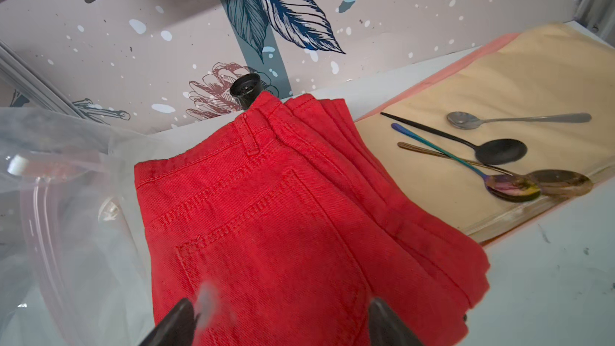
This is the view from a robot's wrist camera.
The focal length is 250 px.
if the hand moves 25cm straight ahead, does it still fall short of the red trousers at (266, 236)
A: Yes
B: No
B
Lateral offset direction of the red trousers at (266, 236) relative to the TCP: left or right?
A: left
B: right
A
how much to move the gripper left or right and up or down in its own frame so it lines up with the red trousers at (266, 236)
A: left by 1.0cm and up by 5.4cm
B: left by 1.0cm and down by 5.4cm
B
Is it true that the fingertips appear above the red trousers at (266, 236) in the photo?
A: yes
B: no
B
